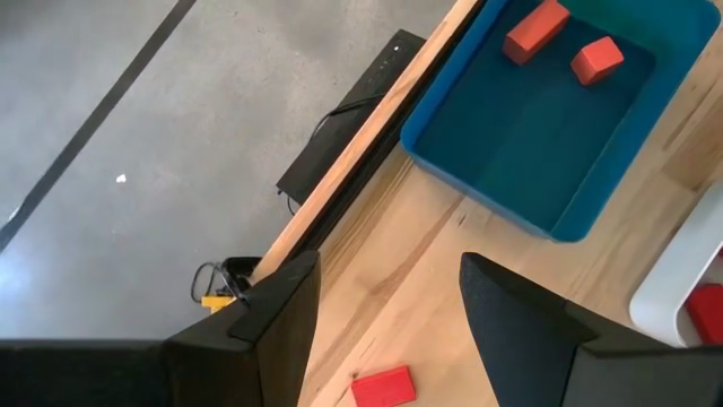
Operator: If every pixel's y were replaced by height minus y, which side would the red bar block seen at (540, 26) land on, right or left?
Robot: right
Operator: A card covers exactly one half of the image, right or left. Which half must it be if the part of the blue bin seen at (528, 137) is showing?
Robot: left
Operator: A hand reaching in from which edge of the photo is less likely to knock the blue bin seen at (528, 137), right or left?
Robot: left
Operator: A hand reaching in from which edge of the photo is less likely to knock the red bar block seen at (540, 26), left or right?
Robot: left
